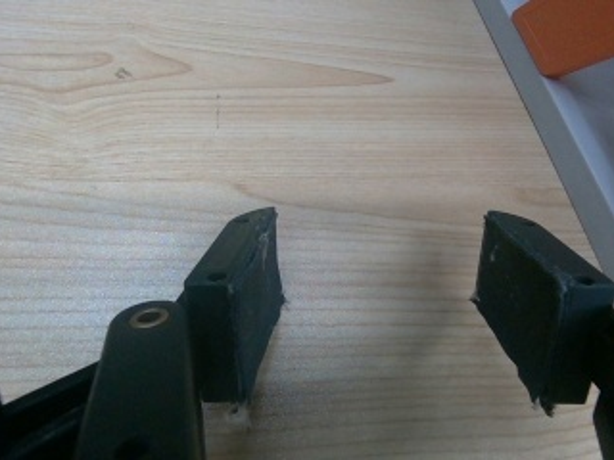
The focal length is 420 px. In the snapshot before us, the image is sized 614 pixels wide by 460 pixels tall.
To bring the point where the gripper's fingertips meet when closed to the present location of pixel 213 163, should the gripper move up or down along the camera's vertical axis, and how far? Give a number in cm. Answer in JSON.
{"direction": "up", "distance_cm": 2.8}

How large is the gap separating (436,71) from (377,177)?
62 mm

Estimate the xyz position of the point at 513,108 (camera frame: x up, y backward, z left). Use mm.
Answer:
(48, -156, -81)

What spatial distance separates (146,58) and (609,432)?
0.16 metres

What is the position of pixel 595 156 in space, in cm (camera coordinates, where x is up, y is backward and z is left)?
(2.5, -13.2, -9.7)

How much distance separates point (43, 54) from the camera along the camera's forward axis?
5.67 inches

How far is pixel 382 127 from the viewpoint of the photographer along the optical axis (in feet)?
0.47

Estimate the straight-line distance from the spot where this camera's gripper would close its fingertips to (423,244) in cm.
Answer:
1.8

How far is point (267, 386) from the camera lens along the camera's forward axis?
0.10 m

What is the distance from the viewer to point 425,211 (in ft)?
0.42

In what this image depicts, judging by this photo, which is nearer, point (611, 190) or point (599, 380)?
point (599, 380)

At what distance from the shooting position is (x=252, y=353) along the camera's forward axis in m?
0.08

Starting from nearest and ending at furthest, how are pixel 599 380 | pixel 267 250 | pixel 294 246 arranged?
1. pixel 599 380
2. pixel 267 250
3. pixel 294 246

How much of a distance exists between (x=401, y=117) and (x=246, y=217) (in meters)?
0.08

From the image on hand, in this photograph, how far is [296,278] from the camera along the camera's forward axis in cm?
11.2

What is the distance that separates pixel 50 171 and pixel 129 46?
0.185 feet

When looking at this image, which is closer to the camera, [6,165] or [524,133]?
[6,165]

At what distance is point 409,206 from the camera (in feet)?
0.42

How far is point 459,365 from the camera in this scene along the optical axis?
0.342 feet

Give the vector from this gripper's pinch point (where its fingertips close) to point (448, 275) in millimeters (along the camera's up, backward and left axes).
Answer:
(-5, -5, -21)

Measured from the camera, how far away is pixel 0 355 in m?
0.10

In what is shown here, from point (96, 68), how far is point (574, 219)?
0.17 m

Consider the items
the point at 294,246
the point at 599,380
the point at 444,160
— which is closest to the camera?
the point at 599,380

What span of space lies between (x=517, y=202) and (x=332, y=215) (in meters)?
0.06

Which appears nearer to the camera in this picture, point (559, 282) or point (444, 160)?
point (559, 282)

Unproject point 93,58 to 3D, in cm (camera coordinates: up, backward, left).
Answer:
(5.8, -14.5, 7.1)

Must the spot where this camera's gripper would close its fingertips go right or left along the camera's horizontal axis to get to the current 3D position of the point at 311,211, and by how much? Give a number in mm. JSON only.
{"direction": "left", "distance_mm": 18}
